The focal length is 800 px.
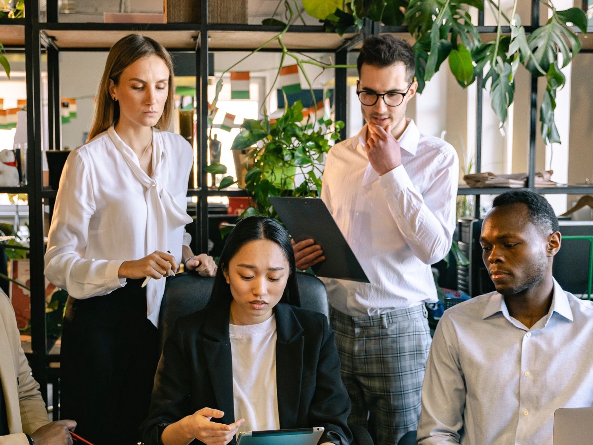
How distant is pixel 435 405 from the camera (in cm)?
193

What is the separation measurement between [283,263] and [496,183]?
1.54m

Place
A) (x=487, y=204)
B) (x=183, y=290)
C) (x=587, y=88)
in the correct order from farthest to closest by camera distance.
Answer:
(x=487, y=204) > (x=587, y=88) > (x=183, y=290)

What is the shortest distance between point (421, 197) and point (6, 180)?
4.89 ft

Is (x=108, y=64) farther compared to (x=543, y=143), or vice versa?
(x=543, y=143)

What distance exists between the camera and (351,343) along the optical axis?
2373 millimetres

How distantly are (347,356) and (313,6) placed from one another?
1297 millimetres

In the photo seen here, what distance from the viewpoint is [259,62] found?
11053mm

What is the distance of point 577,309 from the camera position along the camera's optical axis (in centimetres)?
194

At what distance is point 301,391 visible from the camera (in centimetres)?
190

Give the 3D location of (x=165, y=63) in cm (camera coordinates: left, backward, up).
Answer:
(38, -233, 47)

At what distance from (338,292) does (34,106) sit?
126 centimetres

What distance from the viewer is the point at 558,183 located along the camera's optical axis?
3.47 m

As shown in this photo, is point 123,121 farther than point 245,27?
No

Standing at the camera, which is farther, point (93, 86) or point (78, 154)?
point (93, 86)

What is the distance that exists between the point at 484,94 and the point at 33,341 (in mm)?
5157

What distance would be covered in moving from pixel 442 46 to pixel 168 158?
104 centimetres

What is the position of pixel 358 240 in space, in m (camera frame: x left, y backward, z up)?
(-0.19, -2.44, -0.06)

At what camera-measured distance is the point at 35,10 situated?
2.76m

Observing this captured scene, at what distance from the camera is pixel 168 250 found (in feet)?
7.93

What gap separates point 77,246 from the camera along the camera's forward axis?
2.29 m

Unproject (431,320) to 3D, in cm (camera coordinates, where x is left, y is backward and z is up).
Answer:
(-52, -313, -38)

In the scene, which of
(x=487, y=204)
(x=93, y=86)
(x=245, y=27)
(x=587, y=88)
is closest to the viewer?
(x=245, y=27)
